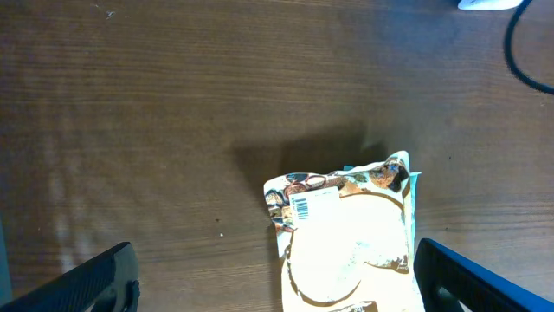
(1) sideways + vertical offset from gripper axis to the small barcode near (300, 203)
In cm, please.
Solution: It's 2.4 cm to the right and 9.0 cm down.
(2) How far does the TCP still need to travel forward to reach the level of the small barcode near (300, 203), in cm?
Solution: Estimated 15.9 cm.
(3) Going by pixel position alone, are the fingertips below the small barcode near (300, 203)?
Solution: Yes.
